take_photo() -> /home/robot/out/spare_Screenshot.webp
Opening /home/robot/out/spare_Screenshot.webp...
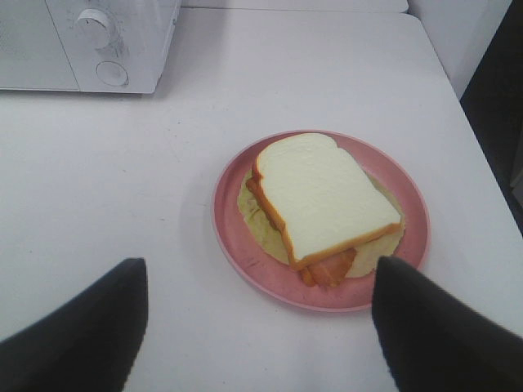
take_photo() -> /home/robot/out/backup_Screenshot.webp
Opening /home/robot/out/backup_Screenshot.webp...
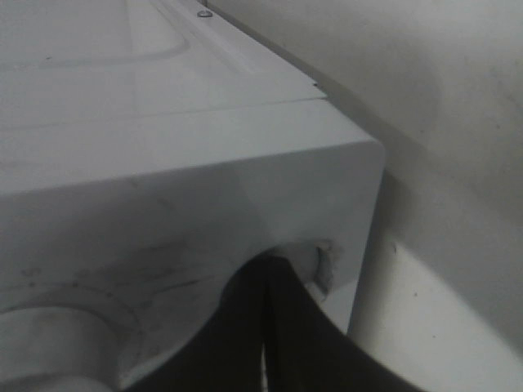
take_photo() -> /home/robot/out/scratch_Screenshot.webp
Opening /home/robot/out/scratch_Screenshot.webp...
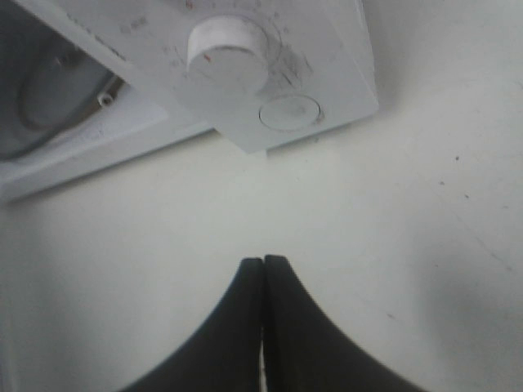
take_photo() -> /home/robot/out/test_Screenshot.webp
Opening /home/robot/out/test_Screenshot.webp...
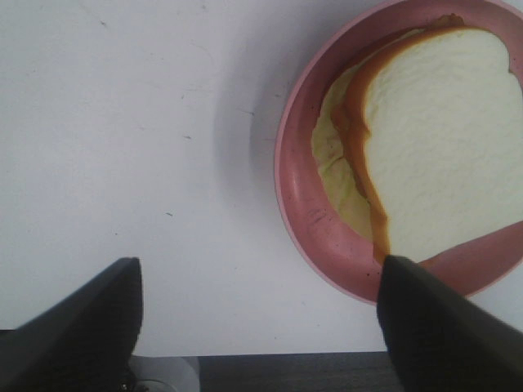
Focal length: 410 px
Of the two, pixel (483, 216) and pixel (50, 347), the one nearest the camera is pixel (50, 347).
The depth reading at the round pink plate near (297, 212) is 0.281 metres.
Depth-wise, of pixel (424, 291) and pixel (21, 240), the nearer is pixel (424, 291).
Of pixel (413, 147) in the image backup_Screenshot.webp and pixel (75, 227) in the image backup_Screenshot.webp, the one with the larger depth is pixel (413, 147) in the image backup_Screenshot.webp.
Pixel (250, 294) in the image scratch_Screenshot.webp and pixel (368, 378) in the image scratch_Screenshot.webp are 0.036 metres apart.
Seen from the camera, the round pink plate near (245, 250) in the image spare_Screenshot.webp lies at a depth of 0.388 metres.
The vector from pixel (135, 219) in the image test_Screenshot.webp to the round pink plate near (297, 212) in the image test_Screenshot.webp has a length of 0.109 metres.
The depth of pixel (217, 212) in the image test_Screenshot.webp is 0.281 metres.
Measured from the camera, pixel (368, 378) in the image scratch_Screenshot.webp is 0.062 metres away.
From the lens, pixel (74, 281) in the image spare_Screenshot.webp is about 0.371 metres away.
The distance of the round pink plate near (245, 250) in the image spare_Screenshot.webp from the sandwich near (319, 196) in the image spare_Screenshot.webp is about 0.087 metres.
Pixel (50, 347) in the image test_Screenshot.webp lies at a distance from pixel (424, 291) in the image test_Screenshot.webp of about 0.078 metres.
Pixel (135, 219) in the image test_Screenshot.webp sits 0.273 metres from the camera.
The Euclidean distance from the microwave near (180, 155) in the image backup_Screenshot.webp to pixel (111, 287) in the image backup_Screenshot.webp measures 0.035 metres.
